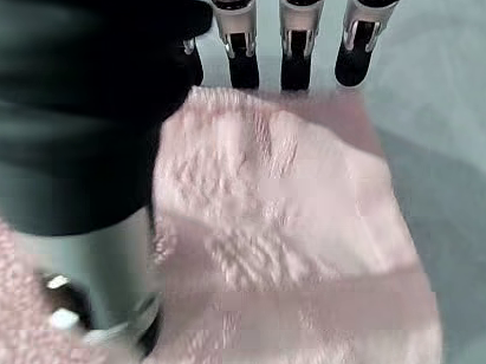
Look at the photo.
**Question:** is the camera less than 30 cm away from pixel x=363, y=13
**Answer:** yes

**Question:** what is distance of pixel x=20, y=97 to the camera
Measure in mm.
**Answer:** It's roughly 50 mm from the lens.

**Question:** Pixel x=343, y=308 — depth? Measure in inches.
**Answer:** It's about 5.5 in away.

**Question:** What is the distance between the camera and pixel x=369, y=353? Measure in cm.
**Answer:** It's about 13.9 cm away.

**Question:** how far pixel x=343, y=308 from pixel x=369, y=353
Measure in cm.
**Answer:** That's roughly 1.8 cm.

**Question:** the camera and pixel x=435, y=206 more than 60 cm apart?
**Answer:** no

